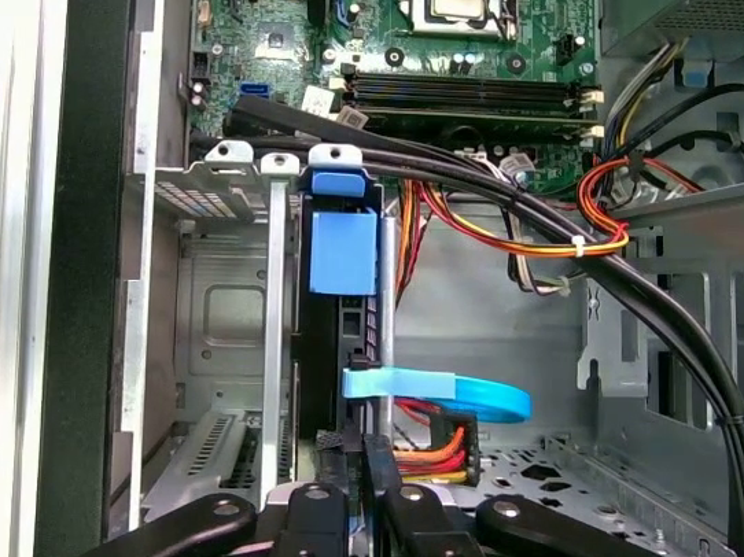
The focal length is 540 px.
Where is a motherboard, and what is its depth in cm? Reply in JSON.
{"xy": [426, 24], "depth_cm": 32.3}
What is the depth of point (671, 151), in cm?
34.1
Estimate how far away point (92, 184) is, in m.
0.156
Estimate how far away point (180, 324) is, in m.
0.320
